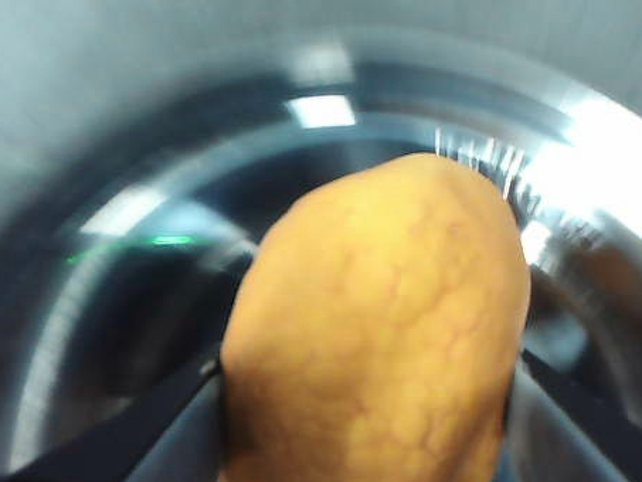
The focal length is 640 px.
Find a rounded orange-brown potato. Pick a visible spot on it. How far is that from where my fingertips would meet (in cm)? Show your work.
Where the fingertips would meet: pixel (366, 359), depth ≈ 13.4 cm
Rounded orange-brown potato: pixel (379, 315), depth ≈ 9.7 cm
Ahead = object depth - fingertip depth = 9.7 - 13.4 = -3.7 cm
Right of the fingertips ≈ 0.2 cm
Down from the fingertips ≈ -1.4 cm
Total distance = sqrt(ahead^2 + right^2 + down^2) = sqrt((-3.7)^2 + 0.2^2 + (-1.4)^2) = 4.0 cm
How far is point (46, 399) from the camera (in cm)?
19.3
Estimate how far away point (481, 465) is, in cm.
11.1
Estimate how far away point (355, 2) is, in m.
0.339
